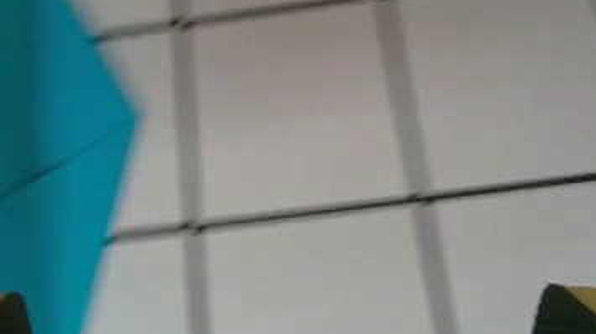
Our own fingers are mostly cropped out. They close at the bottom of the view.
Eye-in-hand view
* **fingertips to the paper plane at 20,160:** 24.5 centimetres
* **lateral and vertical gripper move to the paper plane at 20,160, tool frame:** left by 11.8 centimetres and down by 9.8 centimetres
